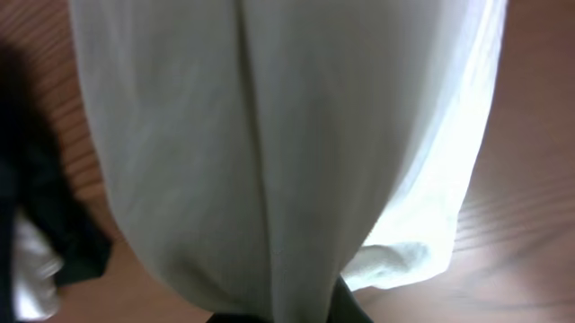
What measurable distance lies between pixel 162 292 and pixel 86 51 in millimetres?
216

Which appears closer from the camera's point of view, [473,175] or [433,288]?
[473,175]

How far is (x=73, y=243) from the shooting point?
0.232m

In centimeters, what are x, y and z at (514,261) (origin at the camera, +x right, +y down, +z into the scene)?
(17.3, 7.7, 22.3)

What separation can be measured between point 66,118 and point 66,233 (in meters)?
0.091

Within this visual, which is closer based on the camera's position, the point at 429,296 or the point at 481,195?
the point at 481,195

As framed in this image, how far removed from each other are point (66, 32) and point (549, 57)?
0.307 m

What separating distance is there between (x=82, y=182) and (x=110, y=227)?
4.5 centimetres

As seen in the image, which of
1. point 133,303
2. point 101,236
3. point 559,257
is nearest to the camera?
point 559,257

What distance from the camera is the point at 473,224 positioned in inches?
8.46

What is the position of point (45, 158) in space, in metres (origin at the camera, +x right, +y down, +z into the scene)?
(-0.182, -0.003, 0.215)

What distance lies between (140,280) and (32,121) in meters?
0.162

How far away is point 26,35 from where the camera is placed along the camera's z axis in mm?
199

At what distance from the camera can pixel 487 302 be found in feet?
0.785

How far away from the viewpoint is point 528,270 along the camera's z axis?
0.224m

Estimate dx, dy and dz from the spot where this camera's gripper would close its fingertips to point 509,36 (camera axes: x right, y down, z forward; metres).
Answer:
(0.130, -0.108, 0.073)

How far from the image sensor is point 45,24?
19.5cm

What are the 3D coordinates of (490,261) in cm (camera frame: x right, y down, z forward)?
(15.6, 7.7, 22.5)

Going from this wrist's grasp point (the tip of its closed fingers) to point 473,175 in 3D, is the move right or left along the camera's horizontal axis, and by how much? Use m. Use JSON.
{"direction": "right", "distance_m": 0.128}

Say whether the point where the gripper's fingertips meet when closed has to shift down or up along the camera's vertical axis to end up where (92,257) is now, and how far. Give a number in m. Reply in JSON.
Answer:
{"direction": "down", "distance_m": 0.047}

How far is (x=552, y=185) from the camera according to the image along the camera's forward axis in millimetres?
198

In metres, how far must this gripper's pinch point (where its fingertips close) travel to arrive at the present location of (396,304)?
0.201

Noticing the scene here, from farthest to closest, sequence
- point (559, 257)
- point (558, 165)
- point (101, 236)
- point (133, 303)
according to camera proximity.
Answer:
1. point (133, 303)
2. point (101, 236)
3. point (559, 257)
4. point (558, 165)

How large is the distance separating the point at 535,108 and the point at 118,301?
1.255 feet

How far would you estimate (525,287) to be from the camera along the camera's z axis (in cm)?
23.0

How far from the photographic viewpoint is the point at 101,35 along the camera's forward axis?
0.624 ft

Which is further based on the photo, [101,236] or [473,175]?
[101,236]
